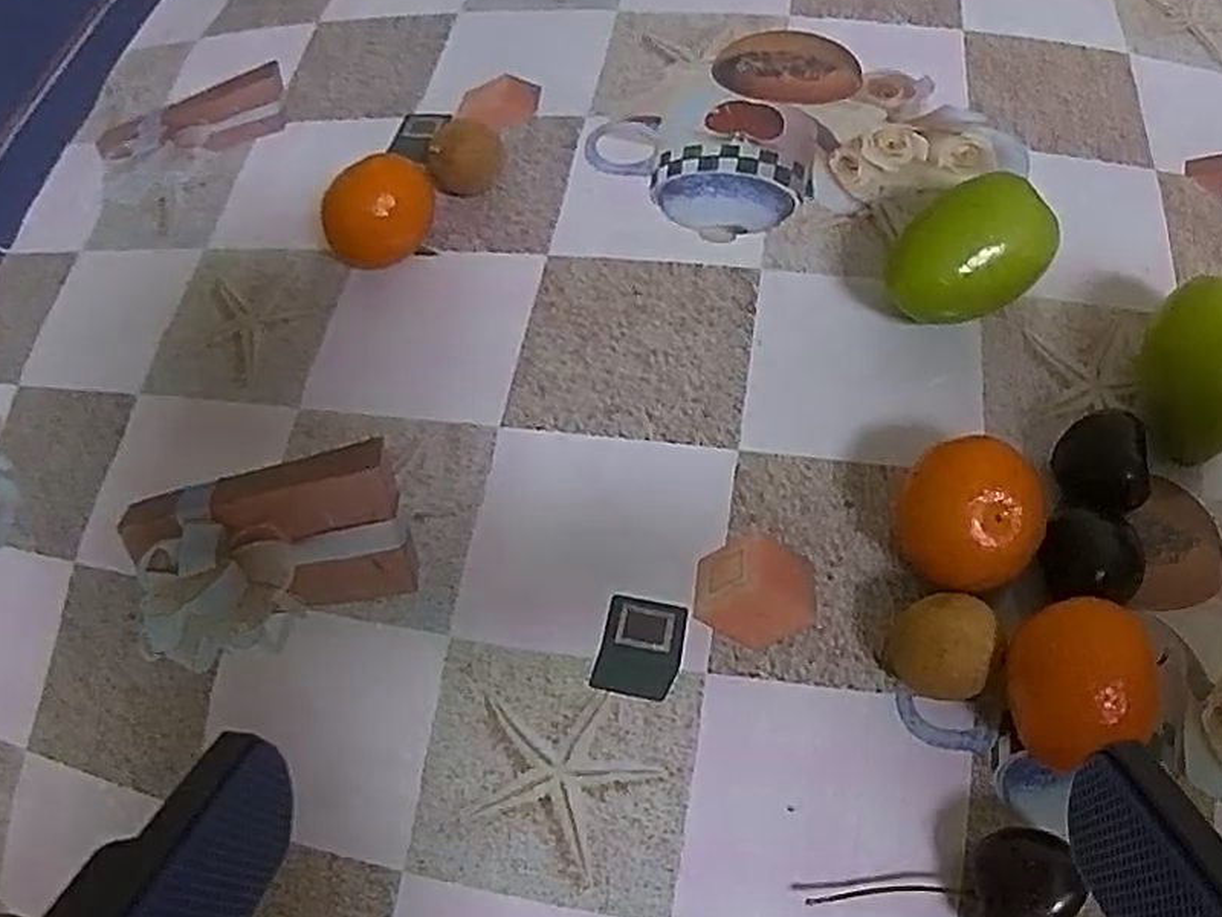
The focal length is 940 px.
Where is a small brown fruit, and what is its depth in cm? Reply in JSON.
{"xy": [943, 645], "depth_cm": 20.6}
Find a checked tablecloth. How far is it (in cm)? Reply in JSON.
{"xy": [535, 370], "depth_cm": 27.1}
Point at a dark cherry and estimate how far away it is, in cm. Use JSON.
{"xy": [1024, 893], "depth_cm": 18.1}
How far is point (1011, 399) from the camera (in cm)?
25.4
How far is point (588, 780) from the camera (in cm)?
21.9
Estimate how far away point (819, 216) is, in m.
0.29
